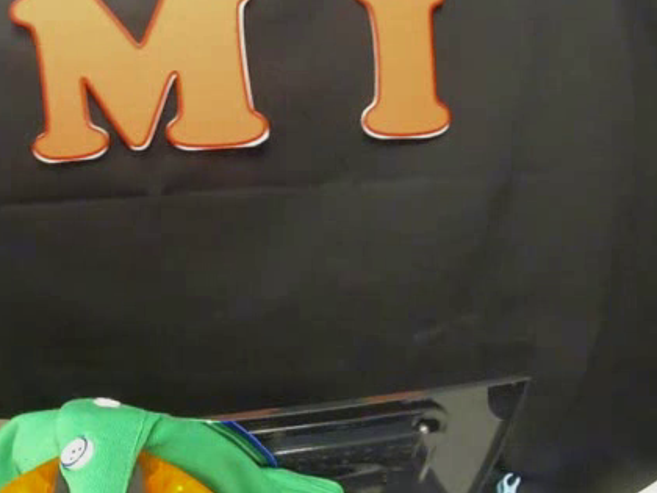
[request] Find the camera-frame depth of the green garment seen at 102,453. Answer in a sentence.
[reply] The range from the camera to the green garment seen at 102,453 is 114 millimetres.
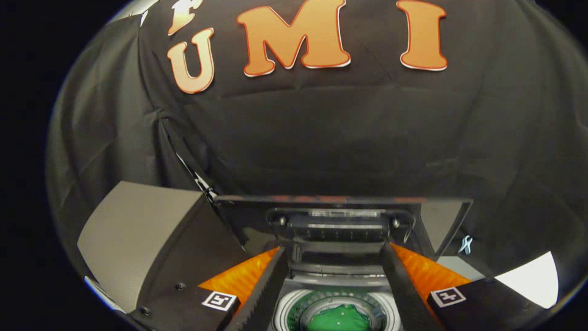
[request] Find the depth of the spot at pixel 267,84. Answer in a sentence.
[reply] The range from the camera to the spot at pixel 267,84 is 663 millimetres.
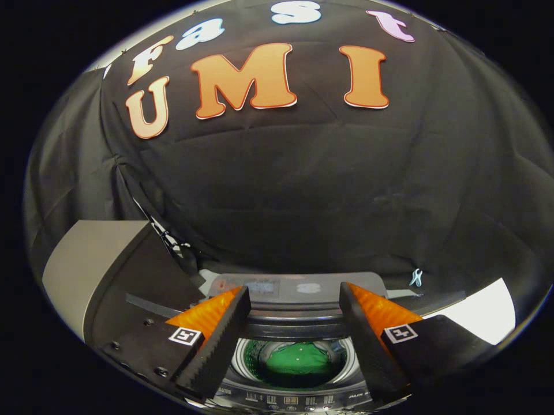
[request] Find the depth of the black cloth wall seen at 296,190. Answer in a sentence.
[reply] The range from the camera to the black cloth wall seen at 296,190 is 741 millimetres.
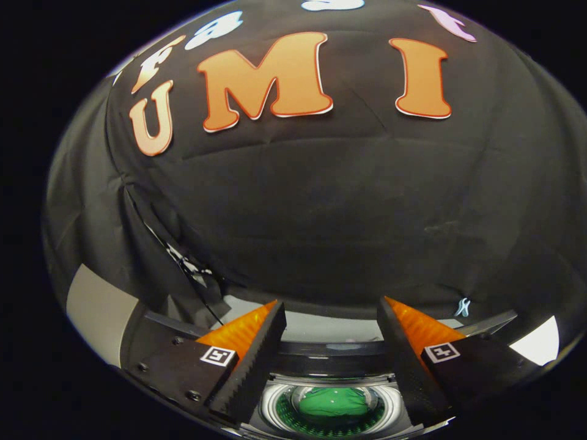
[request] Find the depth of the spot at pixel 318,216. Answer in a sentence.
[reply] The range from the camera to the spot at pixel 318,216 is 634 millimetres.
